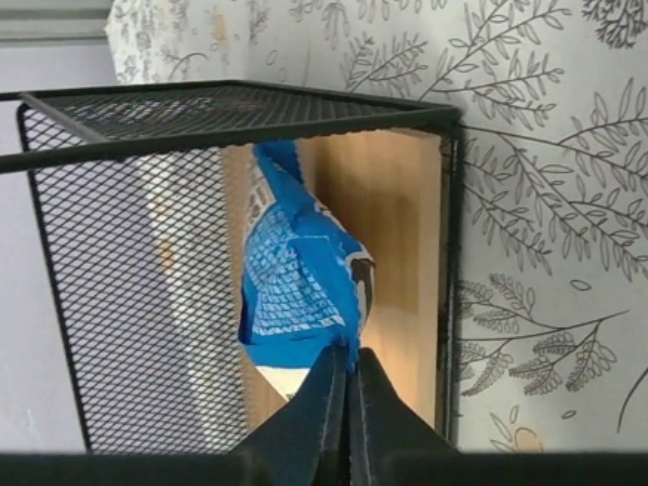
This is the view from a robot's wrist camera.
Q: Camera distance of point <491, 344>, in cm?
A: roughly 18.3 centimeters
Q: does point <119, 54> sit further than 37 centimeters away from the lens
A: yes
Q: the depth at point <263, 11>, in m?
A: roughly 0.272 meters
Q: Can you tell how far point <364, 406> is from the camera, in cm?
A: roughly 10.1 centimeters
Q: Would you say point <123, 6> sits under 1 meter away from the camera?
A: yes
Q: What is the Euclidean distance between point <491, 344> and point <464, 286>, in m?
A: roughly 0.019 meters
